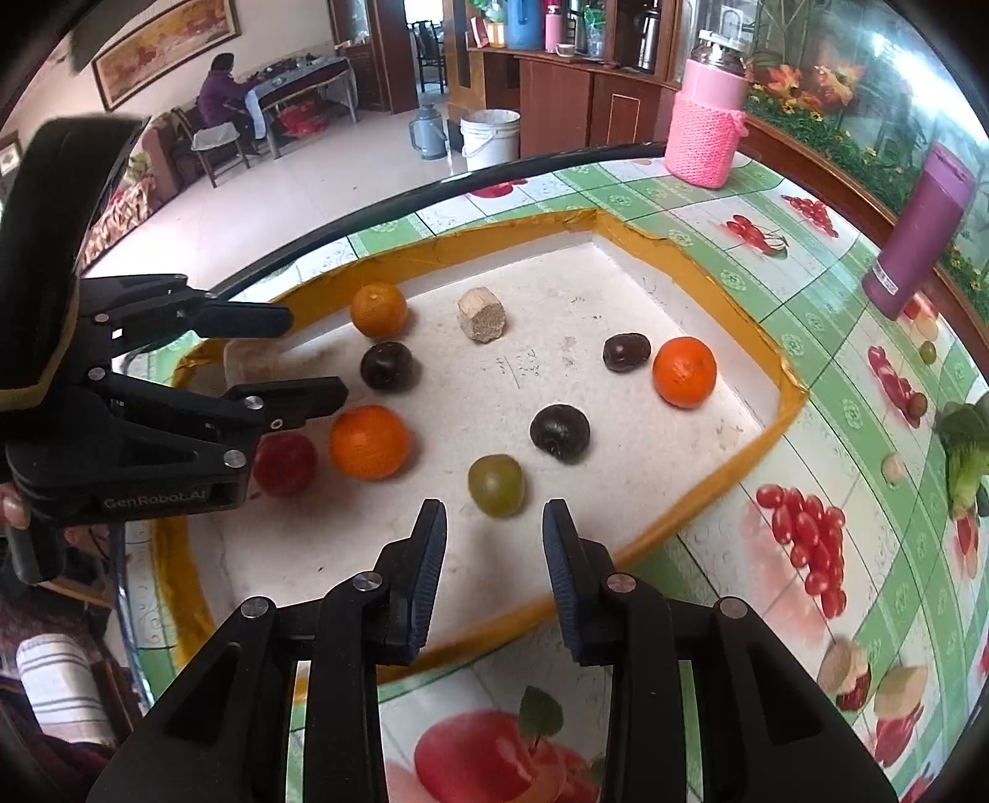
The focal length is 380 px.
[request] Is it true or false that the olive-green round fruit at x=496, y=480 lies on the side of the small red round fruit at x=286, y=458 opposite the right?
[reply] false
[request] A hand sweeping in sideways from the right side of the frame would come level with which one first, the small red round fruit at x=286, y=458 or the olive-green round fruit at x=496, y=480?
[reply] the olive-green round fruit
